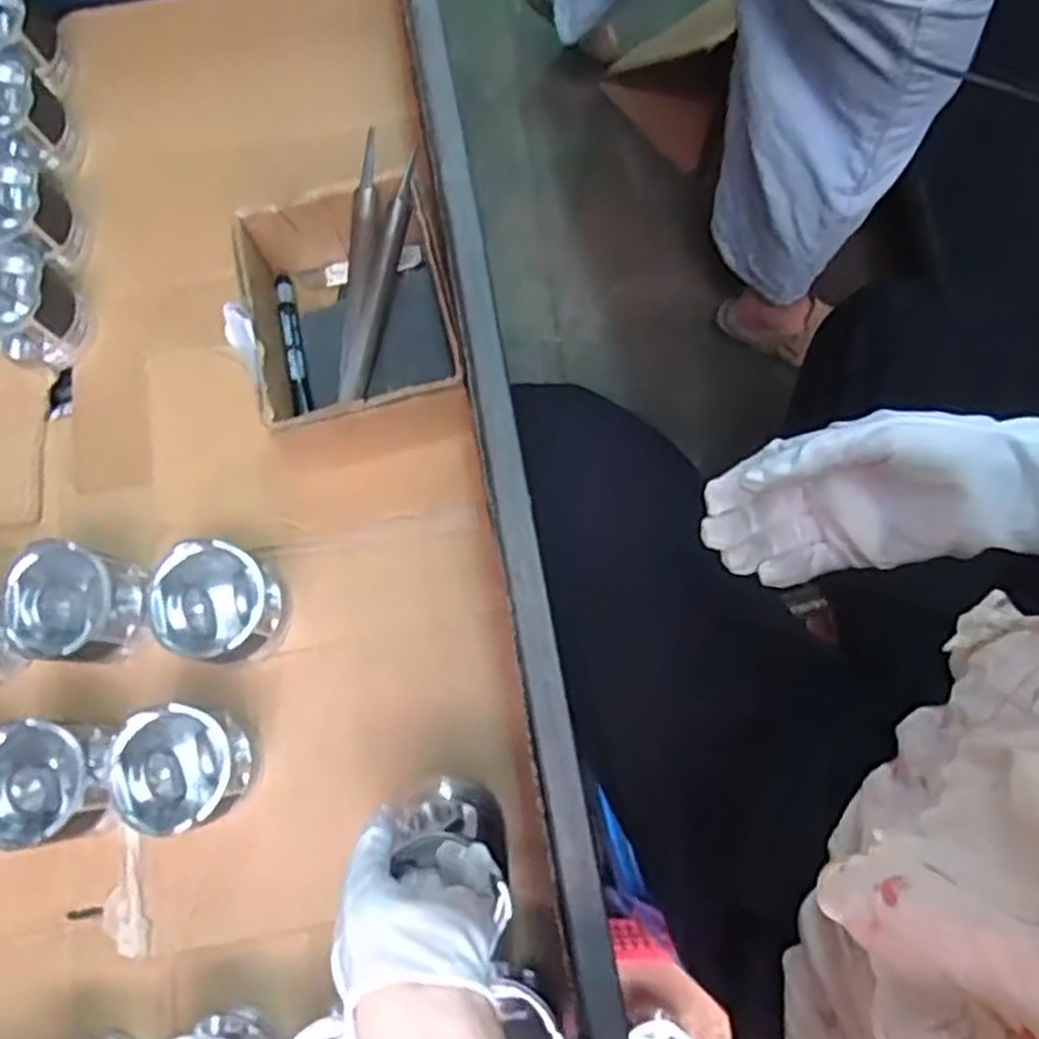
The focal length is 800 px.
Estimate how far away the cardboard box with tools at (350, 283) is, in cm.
64.5
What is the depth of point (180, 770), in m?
0.537
